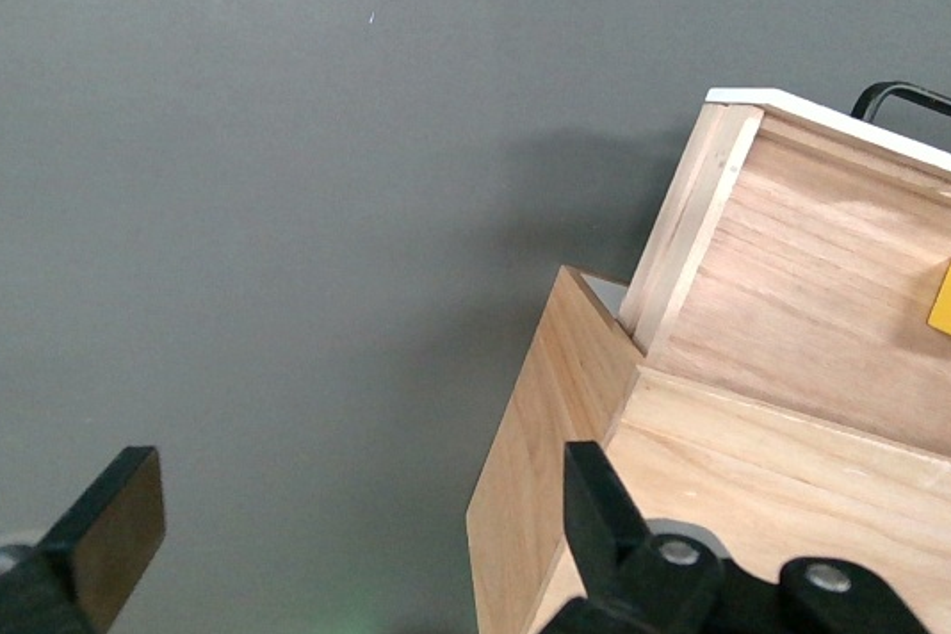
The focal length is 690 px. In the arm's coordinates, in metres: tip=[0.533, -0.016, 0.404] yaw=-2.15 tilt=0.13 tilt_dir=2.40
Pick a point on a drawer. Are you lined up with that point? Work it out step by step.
Drawer: at (832, 276)
Spot straight below the gripper: (407, 197)
Offset right in the image: about 0.290 m
Offset up in the image: about -0.042 m
Image right, in the arm's axes = (cos(yaw), sin(yaw)) = (cos(-2.15), sin(-2.15)) = (-0.547, -0.837)
Image up, in the arm's axes = (-sin(yaw), cos(yaw)) = (0.837, -0.547)
Move = offset right * image right + offset up * image up = 0.290 * (-0.547, -0.837) + (-0.042) * (0.837, -0.547) = (-0.194, -0.220) m
Goal = tip + move = (0.533, -0.016) + (-0.194, -0.220) = (0.339, -0.236) m
Length of the move = sqrt((-0.194)^2 + (-0.220)^2) = 0.293 m
Lined up (within 0.02 m)? 0.293 >= 0.02, so no
